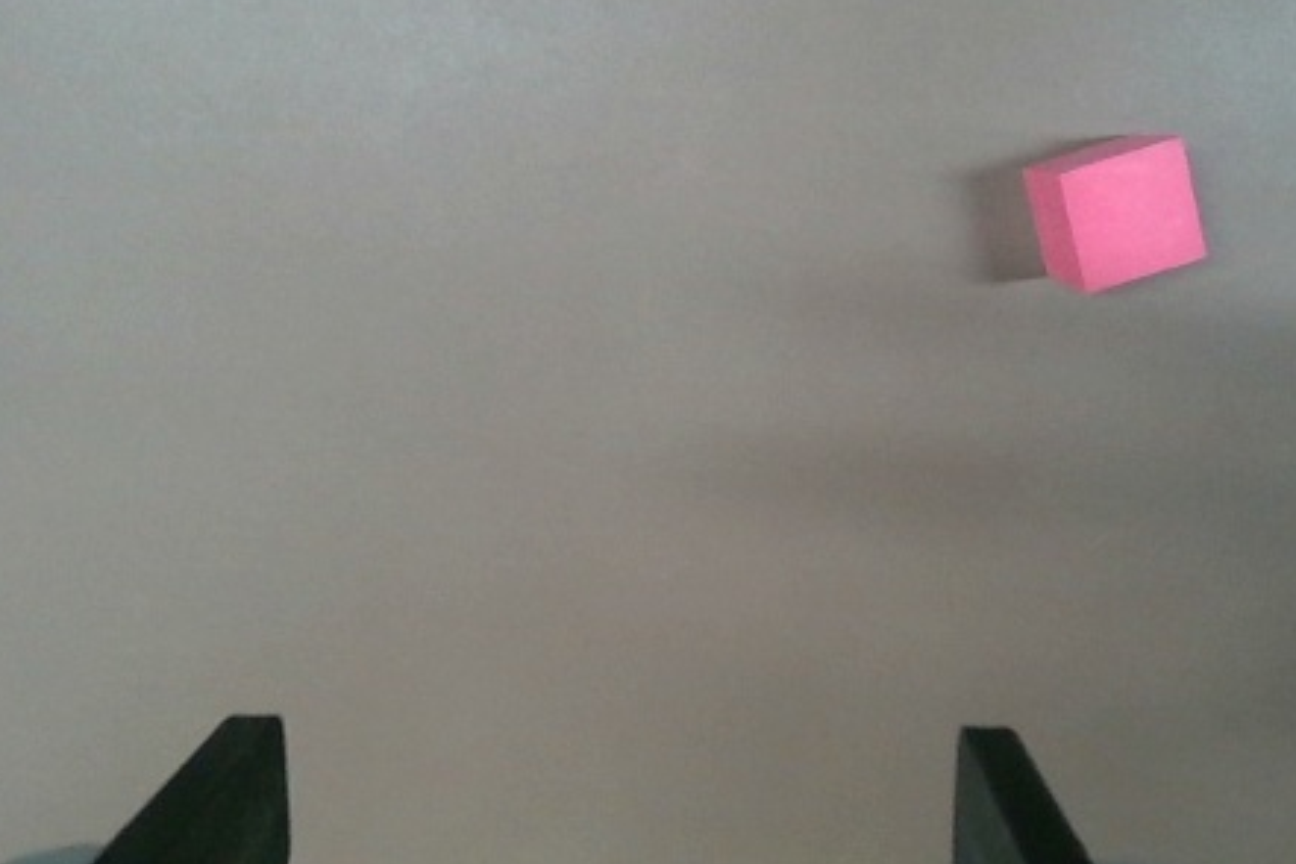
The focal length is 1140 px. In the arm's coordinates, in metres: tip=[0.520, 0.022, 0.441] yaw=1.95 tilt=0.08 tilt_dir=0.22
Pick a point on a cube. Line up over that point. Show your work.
Cube: at (1112, 207)
Where the gripper would land: (684, 341)
Gap right in the picture ≈ 0.203 m
Gap up in the picture ≈ 0.069 m
Picture right, in the arm's axes = (cos(yaw), sin(yaw)) = (cos(1.95), sin(1.95)) = (-0.370, 0.929)
Picture up, in the arm's axes = (-sin(yaw), cos(yaw)) = (-0.929, -0.370)
Move = gap right × picture right + gap up × picture up = 0.203 × (-0.370, 0.929) + 0.069 × (-0.929, -0.370) = (-0.139, 0.163) m
Goal = tip + move = (0.520, 0.022) + (-0.139, 0.163) = (0.381, 0.185) m
Distance to move = √((-0.139)² + 0.163²) = 0.214 m
Lined up to begin with (within 0.02 m)? 0.214 ≥ 0.02, so no
